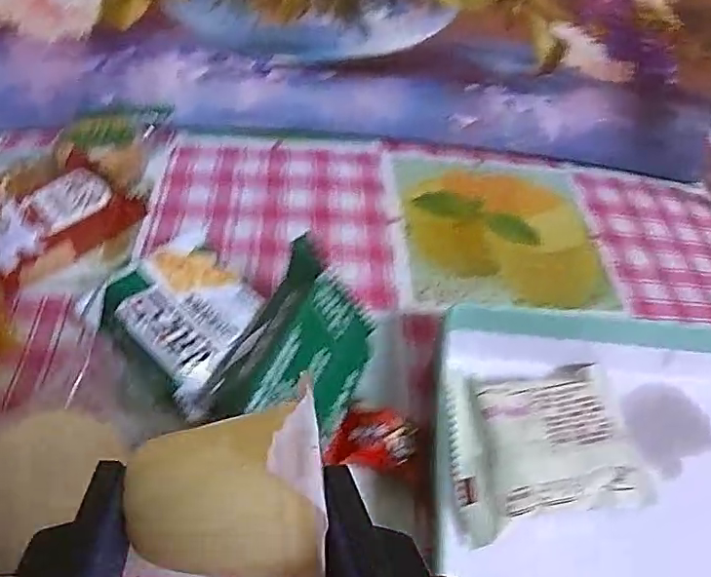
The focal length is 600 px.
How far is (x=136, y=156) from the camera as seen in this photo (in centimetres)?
30.9

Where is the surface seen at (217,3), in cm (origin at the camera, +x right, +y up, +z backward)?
(-7.2, 16.8, -31.5)

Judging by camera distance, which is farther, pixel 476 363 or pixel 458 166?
pixel 458 166

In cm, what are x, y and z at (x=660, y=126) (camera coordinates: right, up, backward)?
(21.4, 10.9, -36.2)

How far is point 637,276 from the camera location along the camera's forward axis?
30.8 centimetres

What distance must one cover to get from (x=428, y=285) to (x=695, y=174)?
0.25 meters

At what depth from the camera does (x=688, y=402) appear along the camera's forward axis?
0.827ft

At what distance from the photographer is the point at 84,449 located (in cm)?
16.6

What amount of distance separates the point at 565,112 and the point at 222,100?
0.22 m

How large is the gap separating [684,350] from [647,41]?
0.664 ft

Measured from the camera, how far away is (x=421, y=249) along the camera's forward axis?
0.992ft

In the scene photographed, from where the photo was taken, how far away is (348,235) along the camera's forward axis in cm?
30.2

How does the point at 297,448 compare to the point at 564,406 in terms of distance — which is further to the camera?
the point at 564,406

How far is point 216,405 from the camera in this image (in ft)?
0.63

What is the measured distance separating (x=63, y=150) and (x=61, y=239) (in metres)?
0.07

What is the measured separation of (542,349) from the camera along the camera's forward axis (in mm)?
251

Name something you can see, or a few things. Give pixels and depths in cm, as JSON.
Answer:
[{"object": "pale green wrapped snack", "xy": [548, 436], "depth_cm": 21.0}, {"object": "red-and-white packet", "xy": [55, 211], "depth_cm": 25.9}, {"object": "pale yellow jelly cup", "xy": [219, 495], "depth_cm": 9.3}, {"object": "small red candy", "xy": [375, 436], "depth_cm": 21.0}]

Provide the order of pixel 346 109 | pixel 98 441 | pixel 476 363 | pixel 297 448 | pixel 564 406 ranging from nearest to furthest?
pixel 297 448 → pixel 98 441 → pixel 564 406 → pixel 476 363 → pixel 346 109
